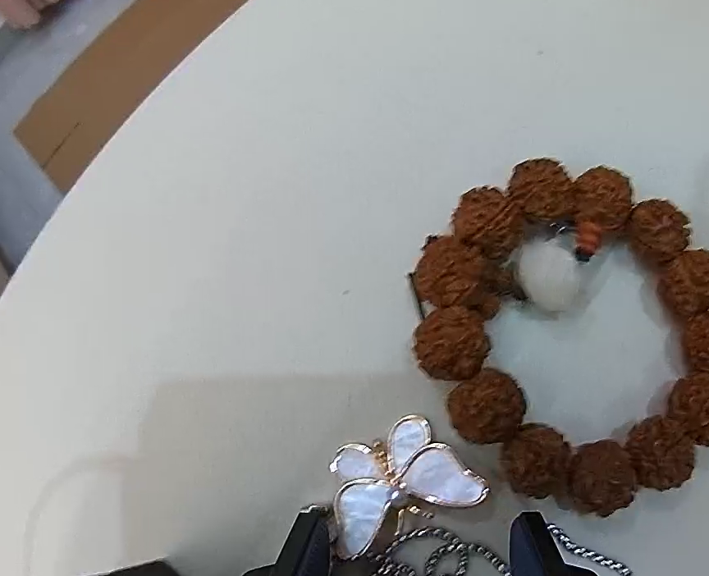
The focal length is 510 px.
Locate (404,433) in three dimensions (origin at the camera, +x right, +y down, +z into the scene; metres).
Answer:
(0.013, 0.038, 0.127)

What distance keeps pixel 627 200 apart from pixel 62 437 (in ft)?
0.647

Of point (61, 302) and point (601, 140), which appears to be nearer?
point (601, 140)

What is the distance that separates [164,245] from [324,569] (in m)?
0.118

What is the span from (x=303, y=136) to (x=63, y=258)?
106mm

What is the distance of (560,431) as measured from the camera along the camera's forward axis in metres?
0.119

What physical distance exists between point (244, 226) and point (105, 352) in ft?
0.212

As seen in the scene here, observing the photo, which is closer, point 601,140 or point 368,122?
point 601,140

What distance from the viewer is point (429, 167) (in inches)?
5.99

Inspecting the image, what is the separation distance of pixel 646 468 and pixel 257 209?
13.7cm

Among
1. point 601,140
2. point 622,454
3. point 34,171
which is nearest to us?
point 622,454

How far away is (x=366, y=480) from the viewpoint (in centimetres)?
12.4

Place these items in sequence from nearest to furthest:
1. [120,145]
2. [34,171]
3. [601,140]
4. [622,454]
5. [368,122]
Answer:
[622,454], [601,140], [368,122], [120,145], [34,171]

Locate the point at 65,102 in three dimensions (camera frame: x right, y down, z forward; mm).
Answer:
(-647, -446, 950)

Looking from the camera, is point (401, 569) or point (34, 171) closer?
point (401, 569)

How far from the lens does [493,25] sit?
166 mm

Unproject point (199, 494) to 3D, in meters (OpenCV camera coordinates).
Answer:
(-0.048, 0.059, 0.137)

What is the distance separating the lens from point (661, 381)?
116mm

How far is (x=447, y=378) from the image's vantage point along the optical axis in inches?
4.73

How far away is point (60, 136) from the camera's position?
90.9 centimetres

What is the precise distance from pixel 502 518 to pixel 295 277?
90mm

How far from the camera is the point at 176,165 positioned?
0.584ft

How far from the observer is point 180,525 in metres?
0.135
